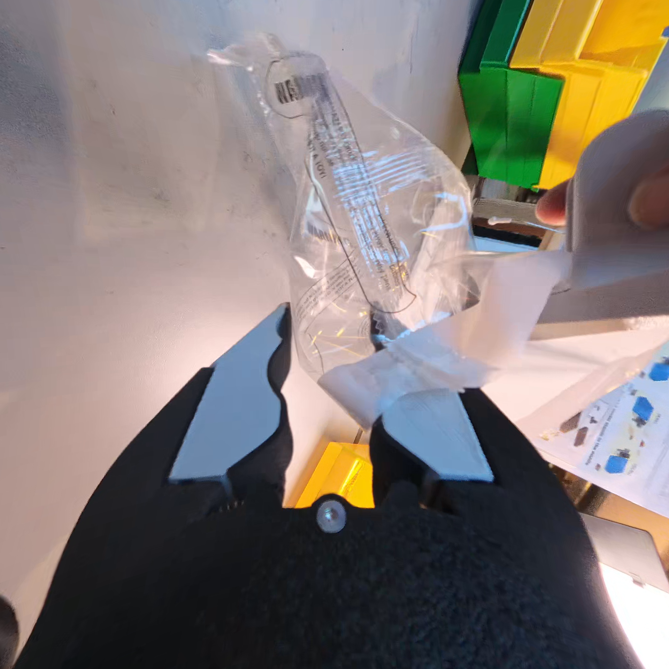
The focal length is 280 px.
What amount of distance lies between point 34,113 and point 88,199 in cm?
2.5

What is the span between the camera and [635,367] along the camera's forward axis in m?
0.094

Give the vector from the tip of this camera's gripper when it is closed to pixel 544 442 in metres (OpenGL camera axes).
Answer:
(0.264, -0.150, -0.200)

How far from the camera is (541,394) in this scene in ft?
0.345

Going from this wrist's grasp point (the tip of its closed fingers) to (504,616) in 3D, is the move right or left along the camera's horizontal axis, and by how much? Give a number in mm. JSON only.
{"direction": "right", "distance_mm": 25}

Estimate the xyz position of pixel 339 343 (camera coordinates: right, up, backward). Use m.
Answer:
(0.002, -0.003, -0.100)

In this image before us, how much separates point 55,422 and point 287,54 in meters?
0.208

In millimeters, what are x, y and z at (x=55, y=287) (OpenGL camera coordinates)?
(-104, 18, -104)

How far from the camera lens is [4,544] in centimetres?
12.1

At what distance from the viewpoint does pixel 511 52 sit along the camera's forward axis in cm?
26.2

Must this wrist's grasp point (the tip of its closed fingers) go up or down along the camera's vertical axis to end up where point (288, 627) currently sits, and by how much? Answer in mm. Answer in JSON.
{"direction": "down", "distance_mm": 56}

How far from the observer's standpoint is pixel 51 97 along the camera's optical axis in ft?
0.285

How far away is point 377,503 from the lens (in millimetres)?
144

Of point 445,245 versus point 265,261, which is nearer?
point 445,245

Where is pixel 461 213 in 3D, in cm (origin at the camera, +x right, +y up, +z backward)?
(4.9, 4.6, -10.8)

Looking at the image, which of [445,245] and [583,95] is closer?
[445,245]

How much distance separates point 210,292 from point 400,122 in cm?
13.8

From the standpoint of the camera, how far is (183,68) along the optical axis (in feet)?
0.363

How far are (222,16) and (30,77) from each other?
77 millimetres

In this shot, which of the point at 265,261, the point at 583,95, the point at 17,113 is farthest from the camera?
the point at 583,95

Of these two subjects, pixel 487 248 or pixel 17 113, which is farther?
pixel 487 248

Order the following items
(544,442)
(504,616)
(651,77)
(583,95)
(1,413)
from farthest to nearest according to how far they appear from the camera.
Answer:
1. (651,77)
2. (544,442)
3. (583,95)
4. (1,413)
5. (504,616)

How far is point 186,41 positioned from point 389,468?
0.168 metres

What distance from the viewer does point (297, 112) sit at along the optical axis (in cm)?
13.2

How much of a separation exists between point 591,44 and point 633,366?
614 millimetres

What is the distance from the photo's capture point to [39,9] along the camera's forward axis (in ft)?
0.261

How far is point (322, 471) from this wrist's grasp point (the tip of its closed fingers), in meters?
0.315
